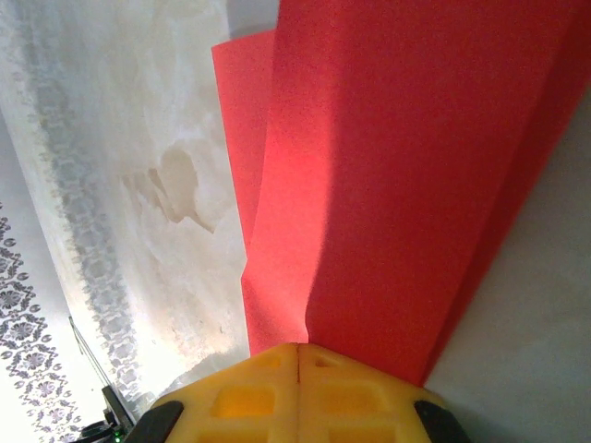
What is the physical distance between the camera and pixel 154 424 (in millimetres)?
57

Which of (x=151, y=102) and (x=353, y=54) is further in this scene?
(x=151, y=102)

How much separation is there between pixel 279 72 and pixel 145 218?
0.113 m

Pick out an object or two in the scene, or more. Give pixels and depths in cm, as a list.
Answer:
- folded red paper (389,185): 5.9 cm

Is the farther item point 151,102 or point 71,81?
point 71,81

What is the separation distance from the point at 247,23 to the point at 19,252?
65.7cm

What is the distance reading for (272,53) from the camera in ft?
0.223

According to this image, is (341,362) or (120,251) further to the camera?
(120,251)

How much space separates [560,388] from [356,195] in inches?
1.59

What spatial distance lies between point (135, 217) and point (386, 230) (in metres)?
0.140

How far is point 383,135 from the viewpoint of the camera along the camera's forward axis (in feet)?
0.187

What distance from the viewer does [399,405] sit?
0.062 metres

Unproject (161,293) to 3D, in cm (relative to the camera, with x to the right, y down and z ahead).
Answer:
(-6.5, 3.2, 17.4)

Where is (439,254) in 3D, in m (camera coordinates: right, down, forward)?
(0.022, 0.005, 0.057)

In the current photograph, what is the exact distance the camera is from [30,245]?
1.886ft

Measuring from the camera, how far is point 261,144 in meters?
0.079

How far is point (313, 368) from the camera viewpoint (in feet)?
0.249

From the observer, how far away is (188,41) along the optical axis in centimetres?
9.2
